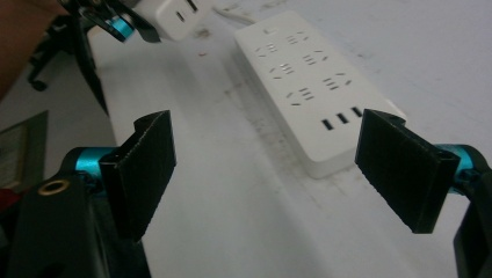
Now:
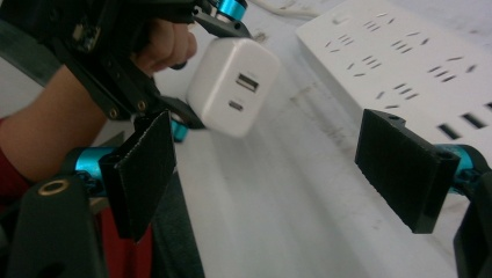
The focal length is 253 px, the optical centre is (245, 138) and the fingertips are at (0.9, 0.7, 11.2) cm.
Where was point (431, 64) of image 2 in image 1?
[325, 76]
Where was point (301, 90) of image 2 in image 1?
[234, 85]
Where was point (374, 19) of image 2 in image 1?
[294, 34]
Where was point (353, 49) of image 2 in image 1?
[275, 56]
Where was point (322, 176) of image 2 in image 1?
[243, 155]
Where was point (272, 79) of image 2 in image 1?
[212, 71]
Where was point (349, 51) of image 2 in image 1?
[273, 58]
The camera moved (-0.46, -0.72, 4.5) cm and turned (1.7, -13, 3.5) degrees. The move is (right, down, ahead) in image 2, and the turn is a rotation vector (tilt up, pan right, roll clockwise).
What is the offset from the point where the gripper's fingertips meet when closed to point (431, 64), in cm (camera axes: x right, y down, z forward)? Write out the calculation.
In image 1: (325, 76)
Lens distortion: small
With the camera's turn undone = (325, 76) rotated by (-1.7, 13, -3.5) degrees = (389, 71)
Parallax in x = 389 − 431 = -42 px
Pixels from centre = 389 − 245 = 144 px
Depth = (focal length × move right − pixels from centre × move ahead) / parallax = (253 × (-0.46) − 144 × 4.5) / (-42) = (-116.38 − 648) / (-42) = -764.38 / (-42) = 18.2 cm
Right of the camera = (x − centre x) × depth / focal length = (431 − 245) × 18.2 / 253 = 13.4 cm
Down from the camera = (y − centre y) × depth / focal length = (64 − 138) × 18.2 / 253 = -5.3 cm
From the fingertips = (right, down, depth) − fingertips = (13.4, -5.3, 18.2) − (0.9, 0.7, 11.2) = (12.5, -6.0, 7.0) cm
Would the fingertips close on that exact spot? no
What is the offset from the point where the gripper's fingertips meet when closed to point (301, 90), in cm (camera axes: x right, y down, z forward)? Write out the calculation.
In image 1: (234, 85)
Lens distortion: small
With the camera's turn undone = (234, 85) rotated by (-1.7, 13, -3.5) degrees = (289, 91)
Parallax in x = 289 − 301 = -12 px
Pixels from centre = 289 − 245 = 44 px
Depth = (focal length × move right − pixels from centre × move ahead) / parallax = (253 × (-0.46) − 44 × 4.5) / (-12) = (-116.38 − 198) / (-12) = -314.38 / (-12) = 26.2 cm
Right of the camera = (x − centre x) × depth / focal length = (301 − 245) × 26.2 / 253 = 5.8 cm
Down from the camera = (y − centre y) × depth / focal length = (90 − 138) × 26.2 / 253 = -5.0 cm
From the fingertips = (right, down, depth) − fingertips = (5.8, -5.0, 26.2) − (0.9, 0.7, 11.2) = (4.9, -5.7, 15.0) cm
Would the fingertips close on that exact spot? no
